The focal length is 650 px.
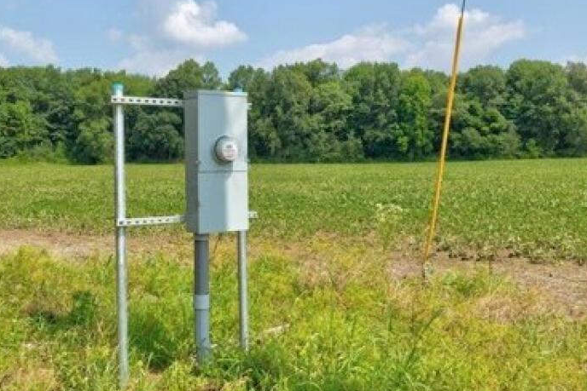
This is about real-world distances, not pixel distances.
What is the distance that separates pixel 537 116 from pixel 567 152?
560cm

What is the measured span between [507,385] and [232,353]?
1.51m

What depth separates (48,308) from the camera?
4.90 meters

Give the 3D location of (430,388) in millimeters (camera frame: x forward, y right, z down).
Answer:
(3401, 703, 989)

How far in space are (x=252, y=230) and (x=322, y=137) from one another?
210 feet

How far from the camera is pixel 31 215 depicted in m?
14.1

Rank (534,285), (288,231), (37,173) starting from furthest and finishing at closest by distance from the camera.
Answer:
(37,173)
(288,231)
(534,285)

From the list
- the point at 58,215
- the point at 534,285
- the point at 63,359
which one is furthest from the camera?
the point at 58,215

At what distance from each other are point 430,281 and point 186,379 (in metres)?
3.35

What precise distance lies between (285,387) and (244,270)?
0.82m

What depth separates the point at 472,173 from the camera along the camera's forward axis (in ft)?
123

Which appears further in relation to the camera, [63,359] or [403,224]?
[403,224]

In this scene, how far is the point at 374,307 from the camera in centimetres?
504

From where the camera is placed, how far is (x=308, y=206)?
15532 mm

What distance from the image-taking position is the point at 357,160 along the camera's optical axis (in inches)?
2914

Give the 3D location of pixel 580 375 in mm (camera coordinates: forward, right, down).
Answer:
(3726, 1606, 1004)

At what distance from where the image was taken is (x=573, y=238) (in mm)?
9781

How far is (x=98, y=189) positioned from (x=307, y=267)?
1954cm

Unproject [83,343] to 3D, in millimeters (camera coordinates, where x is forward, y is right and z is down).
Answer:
(4091, -1333, 937)

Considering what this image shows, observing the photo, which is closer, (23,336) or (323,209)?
(23,336)

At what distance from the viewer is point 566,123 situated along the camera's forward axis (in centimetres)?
7667

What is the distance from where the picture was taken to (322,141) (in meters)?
74.5

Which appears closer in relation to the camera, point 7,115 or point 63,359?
point 63,359
